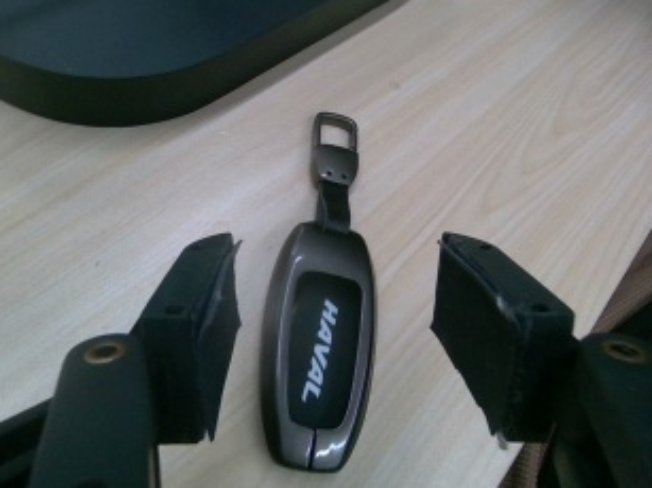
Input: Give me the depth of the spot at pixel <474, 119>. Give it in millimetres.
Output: 255 mm.
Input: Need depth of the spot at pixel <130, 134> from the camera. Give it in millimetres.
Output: 189 mm.
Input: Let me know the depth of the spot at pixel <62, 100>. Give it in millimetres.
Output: 170 mm.
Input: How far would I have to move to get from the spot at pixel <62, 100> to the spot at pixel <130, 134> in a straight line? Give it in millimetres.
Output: 28 mm.
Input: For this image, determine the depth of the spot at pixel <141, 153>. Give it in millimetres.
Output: 187 mm.
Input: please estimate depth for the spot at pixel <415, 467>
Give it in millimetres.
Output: 170 mm.
